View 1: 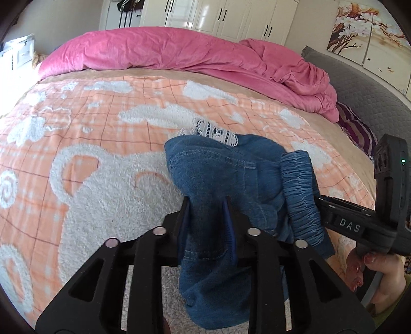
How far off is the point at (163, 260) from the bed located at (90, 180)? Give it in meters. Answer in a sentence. I'd say 0.145 m.
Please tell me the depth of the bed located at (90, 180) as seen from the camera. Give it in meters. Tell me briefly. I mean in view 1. Maybe 0.149 m.
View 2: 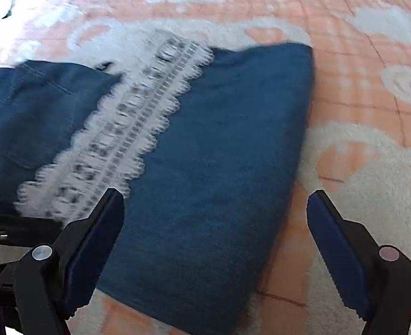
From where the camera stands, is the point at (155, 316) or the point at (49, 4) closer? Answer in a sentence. The point at (155, 316) is closer.
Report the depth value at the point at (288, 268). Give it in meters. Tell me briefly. 0.142 m, roughly.
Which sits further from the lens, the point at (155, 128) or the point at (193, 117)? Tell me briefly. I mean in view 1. Probably the point at (193, 117).
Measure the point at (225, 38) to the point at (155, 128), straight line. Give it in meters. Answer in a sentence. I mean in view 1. It's about 2.510 m.
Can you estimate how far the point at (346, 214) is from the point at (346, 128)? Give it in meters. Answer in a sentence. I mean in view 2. The distance is about 0.073 m.
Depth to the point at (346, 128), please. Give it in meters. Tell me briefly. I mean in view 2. Maybe 0.194 m.
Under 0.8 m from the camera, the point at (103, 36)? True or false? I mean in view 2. true
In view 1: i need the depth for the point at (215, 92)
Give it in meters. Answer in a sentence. I'd say 0.372 m.
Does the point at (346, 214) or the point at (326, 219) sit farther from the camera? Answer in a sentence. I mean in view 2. The more distant is the point at (346, 214).
